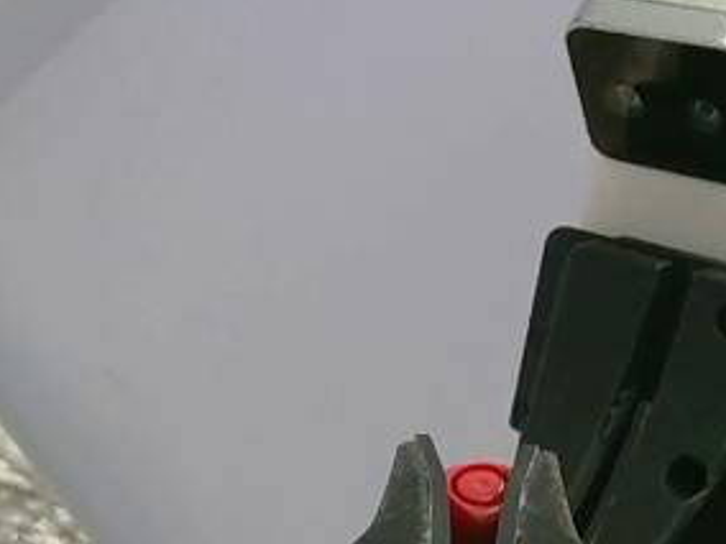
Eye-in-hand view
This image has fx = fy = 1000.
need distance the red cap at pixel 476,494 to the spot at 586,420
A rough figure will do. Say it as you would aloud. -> eight centimetres
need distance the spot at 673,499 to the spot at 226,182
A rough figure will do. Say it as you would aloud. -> seventy-five centimetres
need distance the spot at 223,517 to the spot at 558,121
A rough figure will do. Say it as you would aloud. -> forty-four centimetres
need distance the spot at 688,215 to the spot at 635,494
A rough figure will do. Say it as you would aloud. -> seven centimetres
